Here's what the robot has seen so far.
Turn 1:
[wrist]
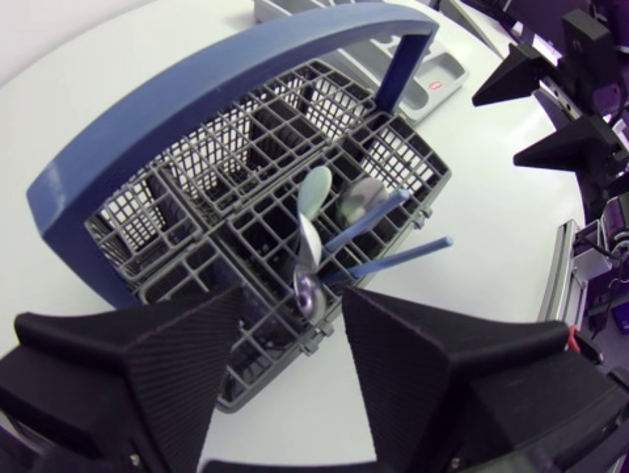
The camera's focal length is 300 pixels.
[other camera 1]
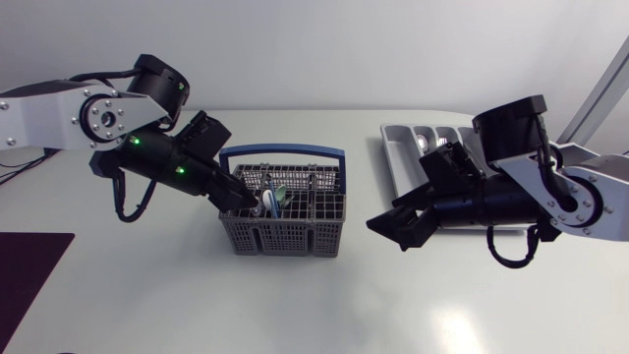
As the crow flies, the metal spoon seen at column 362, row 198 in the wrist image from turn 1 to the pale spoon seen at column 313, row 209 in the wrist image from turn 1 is 0.027 m.
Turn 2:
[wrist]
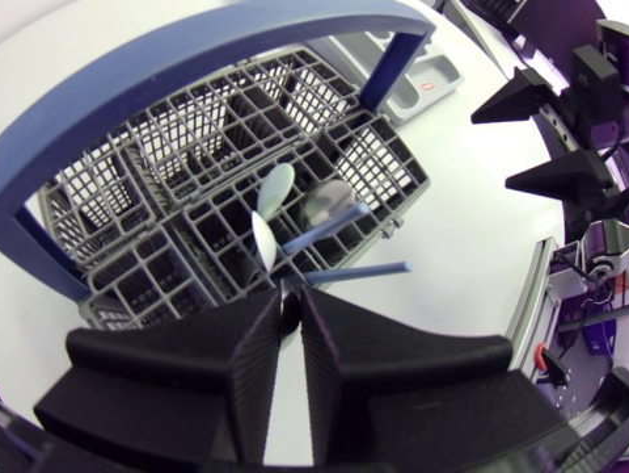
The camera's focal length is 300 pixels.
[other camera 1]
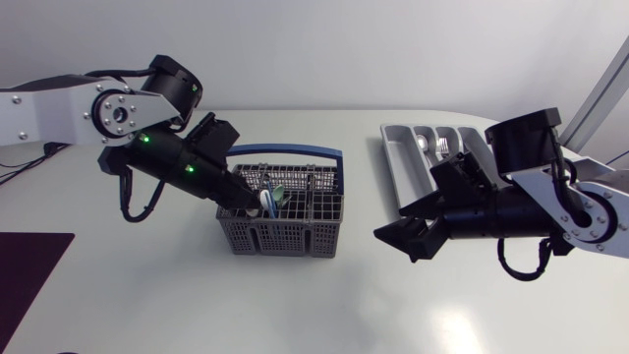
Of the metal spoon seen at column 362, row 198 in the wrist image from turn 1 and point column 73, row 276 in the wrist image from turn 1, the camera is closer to the metal spoon seen at column 362, row 198 in the wrist image from turn 1.
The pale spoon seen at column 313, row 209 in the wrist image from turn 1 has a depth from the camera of 0.139 m.
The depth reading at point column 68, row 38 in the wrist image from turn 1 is 0.313 m.
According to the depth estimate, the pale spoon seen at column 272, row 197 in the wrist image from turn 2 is 0.126 m from the camera.
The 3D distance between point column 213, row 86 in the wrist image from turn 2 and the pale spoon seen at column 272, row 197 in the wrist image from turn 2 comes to 0.101 m.
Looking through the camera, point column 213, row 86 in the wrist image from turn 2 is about 0.166 m away.
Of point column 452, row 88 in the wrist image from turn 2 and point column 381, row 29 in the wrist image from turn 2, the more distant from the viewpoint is point column 452, row 88 in the wrist image from turn 2.
